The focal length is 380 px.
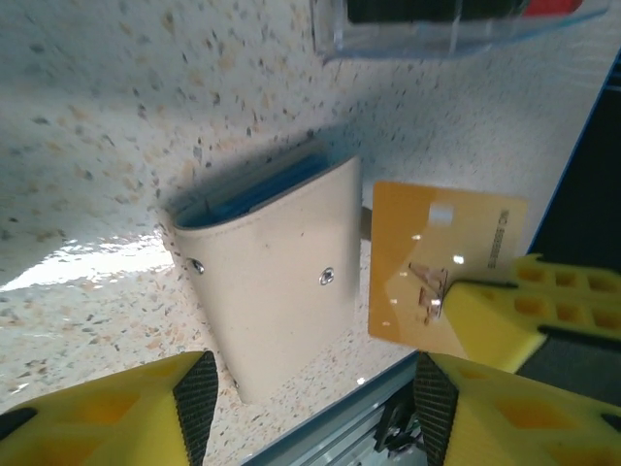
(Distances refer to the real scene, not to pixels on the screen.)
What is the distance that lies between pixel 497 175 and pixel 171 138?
31.3 centimetres

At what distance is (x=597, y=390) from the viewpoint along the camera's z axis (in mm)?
123

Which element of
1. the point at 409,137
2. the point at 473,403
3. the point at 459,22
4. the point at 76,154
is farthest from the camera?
the point at 409,137

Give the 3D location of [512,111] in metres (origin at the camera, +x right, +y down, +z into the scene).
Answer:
(0.167, -0.100, 0.309)

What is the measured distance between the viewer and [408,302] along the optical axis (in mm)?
167

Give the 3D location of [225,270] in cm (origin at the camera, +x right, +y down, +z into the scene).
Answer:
(-2.9, 1.3, 13.0)

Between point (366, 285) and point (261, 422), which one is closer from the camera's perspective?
point (261, 422)

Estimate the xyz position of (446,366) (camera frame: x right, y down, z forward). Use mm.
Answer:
(28, 28, 78)

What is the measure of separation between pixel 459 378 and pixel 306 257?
8.9cm

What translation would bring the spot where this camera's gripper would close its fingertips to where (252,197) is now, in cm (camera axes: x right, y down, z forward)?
(-2.3, -4.7, 4.8)

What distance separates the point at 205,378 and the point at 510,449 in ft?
0.203

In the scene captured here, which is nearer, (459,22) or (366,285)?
(459,22)

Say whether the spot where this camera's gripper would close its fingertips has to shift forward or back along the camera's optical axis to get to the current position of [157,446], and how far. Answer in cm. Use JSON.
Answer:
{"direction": "back", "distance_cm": 3.1}

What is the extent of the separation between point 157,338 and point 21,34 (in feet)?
0.333

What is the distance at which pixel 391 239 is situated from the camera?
0.508 feet

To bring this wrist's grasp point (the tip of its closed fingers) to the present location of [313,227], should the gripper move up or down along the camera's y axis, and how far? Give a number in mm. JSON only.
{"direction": "up", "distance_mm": 36}

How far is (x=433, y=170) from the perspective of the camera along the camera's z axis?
0.811 ft

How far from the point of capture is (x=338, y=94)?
0.157m

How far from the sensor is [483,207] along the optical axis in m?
0.133

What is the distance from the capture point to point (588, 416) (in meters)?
0.061

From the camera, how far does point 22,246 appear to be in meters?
0.097

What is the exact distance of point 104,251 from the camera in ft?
0.371

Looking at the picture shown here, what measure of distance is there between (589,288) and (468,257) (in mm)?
46

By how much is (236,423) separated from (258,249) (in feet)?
0.386

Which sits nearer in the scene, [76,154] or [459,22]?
[76,154]

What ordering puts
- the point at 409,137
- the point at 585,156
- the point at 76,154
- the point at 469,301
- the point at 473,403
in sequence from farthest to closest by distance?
the point at 585,156
the point at 409,137
the point at 469,301
the point at 76,154
the point at 473,403

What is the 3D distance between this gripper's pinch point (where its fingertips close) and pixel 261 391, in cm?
9.6
